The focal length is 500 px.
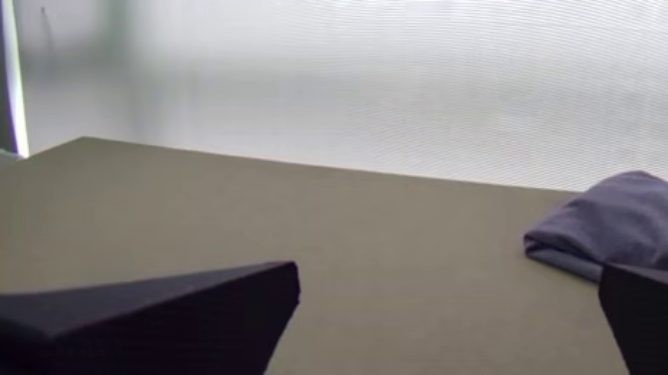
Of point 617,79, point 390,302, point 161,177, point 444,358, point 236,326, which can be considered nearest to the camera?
point 236,326

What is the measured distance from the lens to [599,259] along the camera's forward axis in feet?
1.13

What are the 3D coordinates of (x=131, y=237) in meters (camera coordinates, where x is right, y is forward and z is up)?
(-0.214, 0.485, -0.054)

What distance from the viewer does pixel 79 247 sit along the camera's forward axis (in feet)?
1.53

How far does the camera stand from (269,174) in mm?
647

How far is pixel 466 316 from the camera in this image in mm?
328

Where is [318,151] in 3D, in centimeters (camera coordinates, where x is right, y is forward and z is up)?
(-2.3, 70.8, 5.1)

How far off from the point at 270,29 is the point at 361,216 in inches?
13.24

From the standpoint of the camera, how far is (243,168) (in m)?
0.68

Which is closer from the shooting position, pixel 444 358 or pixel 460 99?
pixel 444 358

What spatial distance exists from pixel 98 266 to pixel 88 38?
65.3 cm

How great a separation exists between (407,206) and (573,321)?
0.24m

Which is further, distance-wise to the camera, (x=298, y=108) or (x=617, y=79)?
(x=298, y=108)

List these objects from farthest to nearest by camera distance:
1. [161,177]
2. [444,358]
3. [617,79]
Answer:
[161,177], [617,79], [444,358]

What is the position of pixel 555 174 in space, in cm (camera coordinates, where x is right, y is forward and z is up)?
(27.0, 56.4, 1.4)

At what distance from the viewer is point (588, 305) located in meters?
0.32

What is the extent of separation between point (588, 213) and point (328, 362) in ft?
0.83

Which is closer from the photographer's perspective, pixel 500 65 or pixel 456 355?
pixel 456 355

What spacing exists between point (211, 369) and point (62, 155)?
0.89 meters

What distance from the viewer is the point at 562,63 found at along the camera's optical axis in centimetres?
52.1

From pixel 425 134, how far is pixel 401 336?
1.186 ft

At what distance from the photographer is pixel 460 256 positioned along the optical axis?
16.08 inches

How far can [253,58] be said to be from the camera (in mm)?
714
